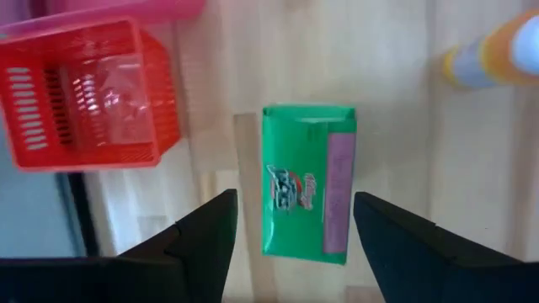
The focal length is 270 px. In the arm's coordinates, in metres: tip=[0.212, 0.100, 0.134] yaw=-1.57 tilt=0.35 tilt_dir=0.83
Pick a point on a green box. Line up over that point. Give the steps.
Green box: pixel (306, 180)
Going straight down, the gripper lands at: (301, 194)
Gap right in the picture ~ 0.002 m
Gap up in the picture ~ 0.007 m
Picture right, in the arm's axes = (cos(yaw), sin(yaw)) = (cos(-1.57), sin(-1.57)) = (0.001, -1.000)
Picture up, in the arm's axes = (-sin(yaw), cos(yaw)) = (1.000, 0.001)
Move = gap right * picture right + gap up * picture up = 0.002 * (0.001, -1.000) + 0.007 * (1.000, 0.001) = (0.007, -0.002) m
Target = tip + move = (0.212, 0.100) + (0.007, -0.002) = (0.219, 0.098) m
Length of the move = sqrt(0.007**2 + (-0.002)**2) = 0.007 m
Lined up to begin with (within 0.02 m)? 0.007 < 0.02, so yes
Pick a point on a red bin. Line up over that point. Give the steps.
Red bin: pixel (88, 93)
Going straight down, the gripper lands at: (301, 194)
Gap right in the picture ~ -0.236 m
Gap up in the picture ~ 0.062 m
Picture right, in the arm's axes = (cos(yaw), sin(yaw)) = (cos(-1.57), sin(-1.57)) = (0.001, -1.000)
Picture up, in the arm's axes = (-sin(yaw), cos(yaw)) = (1.000, 0.001)
Move = gap right * picture right + gap up * picture up = -0.236 * (0.001, -1.000) + 0.062 * (1.000, 0.001) = (0.062, 0.236) m
Target = tip + move = (0.212, 0.100) + (0.062, 0.236) = (0.274, 0.336) m
Length of the move = sqrt(0.062**2 + 0.236**2) = 0.244 m
Lined up to begin with (within 0.02 m)? 0.244 >= 0.02, so no
